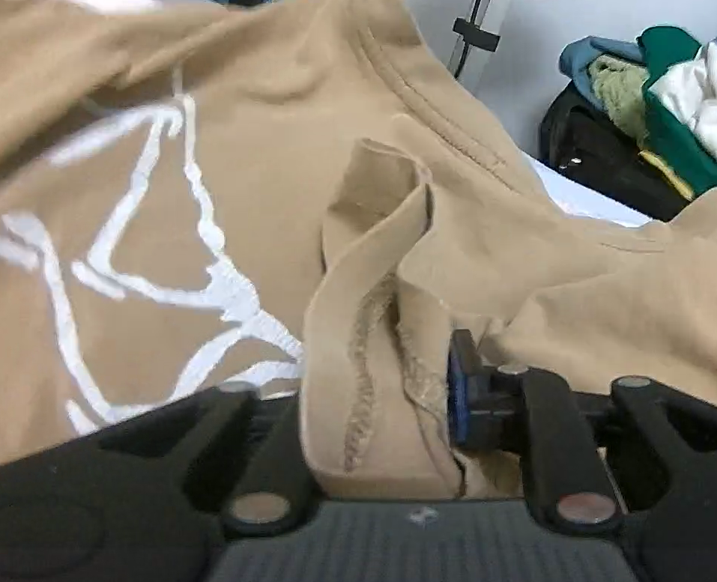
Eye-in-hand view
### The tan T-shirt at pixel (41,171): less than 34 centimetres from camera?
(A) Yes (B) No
(A)

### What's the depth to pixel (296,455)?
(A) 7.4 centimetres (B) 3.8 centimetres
(A)

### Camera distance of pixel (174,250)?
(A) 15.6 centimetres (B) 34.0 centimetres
(A)

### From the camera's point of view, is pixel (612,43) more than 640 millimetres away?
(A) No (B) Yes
(B)

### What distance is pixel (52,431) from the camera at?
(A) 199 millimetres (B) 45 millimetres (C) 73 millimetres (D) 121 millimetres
(D)

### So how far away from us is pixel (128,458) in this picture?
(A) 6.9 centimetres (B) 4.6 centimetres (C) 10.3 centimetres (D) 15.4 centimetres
(A)

